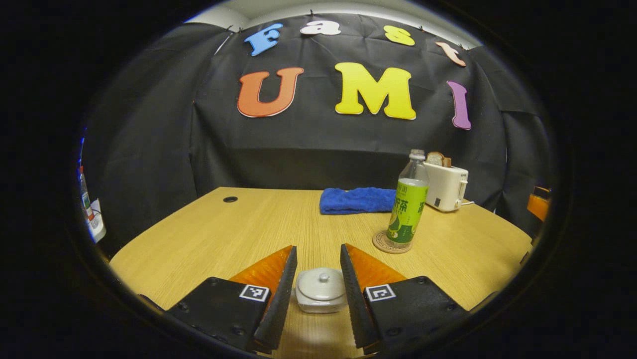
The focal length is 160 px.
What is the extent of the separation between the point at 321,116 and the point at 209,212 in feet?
1.791

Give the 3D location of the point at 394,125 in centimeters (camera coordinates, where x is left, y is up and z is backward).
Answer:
(-30.7, 25.8, -54.2)

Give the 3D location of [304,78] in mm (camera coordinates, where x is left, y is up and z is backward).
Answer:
(53, 512, -547)

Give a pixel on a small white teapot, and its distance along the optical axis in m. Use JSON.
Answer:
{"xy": [321, 290], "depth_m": 0.103}

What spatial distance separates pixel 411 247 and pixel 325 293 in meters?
0.244

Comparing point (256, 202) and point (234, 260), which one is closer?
point (234, 260)

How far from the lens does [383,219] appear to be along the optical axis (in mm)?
386

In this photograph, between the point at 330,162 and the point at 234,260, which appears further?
the point at 330,162

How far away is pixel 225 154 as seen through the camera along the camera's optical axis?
2.046 feet

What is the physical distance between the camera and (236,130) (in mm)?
599

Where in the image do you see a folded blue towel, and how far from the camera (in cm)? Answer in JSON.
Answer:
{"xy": [355, 200], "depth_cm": 45.6}

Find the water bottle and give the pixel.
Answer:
(409, 202)

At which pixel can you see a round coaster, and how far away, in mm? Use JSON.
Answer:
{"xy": [382, 244], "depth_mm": 274}

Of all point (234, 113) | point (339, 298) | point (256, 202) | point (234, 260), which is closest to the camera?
point (339, 298)

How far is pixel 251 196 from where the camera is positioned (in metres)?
0.551

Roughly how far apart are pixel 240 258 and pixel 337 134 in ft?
1.773

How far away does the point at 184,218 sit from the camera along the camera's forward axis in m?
0.325

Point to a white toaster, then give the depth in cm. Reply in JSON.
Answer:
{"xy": [447, 186], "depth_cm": 36.7}

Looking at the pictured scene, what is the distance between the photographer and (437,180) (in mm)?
408

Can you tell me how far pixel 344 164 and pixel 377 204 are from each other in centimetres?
23.2

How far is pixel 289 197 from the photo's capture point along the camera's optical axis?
55.4 cm

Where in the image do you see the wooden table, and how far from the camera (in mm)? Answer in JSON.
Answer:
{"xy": [224, 234], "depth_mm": 293}

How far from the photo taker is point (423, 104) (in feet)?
1.620
